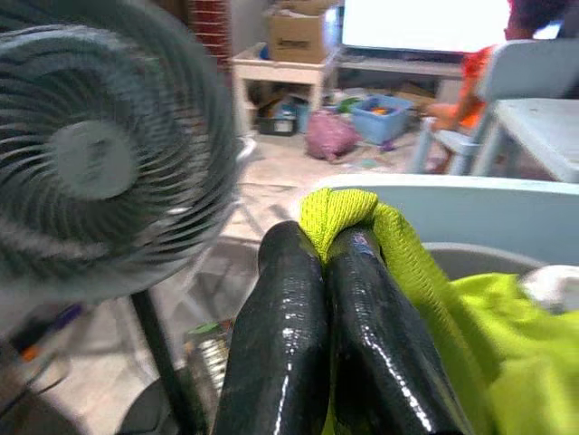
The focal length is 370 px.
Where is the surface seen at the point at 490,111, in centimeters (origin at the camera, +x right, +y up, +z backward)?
(66.2, 35.1, -121.6)

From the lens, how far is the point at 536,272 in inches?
14.06

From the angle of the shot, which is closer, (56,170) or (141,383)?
(56,170)

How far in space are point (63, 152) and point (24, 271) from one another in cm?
12.3

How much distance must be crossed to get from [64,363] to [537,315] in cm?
104.6

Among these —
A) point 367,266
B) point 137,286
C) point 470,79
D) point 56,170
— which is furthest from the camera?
point 470,79

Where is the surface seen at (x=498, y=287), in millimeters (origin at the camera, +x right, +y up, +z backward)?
(183, -62, -324)

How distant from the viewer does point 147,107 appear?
1.089ft

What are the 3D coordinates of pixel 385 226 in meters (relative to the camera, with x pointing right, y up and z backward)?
(0.026, -0.002, -0.101)

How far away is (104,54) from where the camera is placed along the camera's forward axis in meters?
0.304

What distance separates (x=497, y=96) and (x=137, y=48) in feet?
4.003

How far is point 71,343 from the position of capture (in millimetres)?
980

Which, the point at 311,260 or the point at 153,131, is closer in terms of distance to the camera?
the point at 311,260

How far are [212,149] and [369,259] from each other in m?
0.315

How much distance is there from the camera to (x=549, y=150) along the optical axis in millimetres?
892

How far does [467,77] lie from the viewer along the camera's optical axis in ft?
4.182

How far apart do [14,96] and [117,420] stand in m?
0.807

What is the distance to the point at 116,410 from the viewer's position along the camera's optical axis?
0.856 m

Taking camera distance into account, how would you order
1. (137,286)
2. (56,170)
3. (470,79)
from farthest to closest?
1. (470,79)
2. (137,286)
3. (56,170)

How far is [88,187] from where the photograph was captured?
1.030ft

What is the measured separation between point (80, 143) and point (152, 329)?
0.388 m

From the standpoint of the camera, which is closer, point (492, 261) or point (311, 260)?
point (311, 260)

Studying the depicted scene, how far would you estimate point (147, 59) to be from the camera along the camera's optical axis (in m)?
0.314
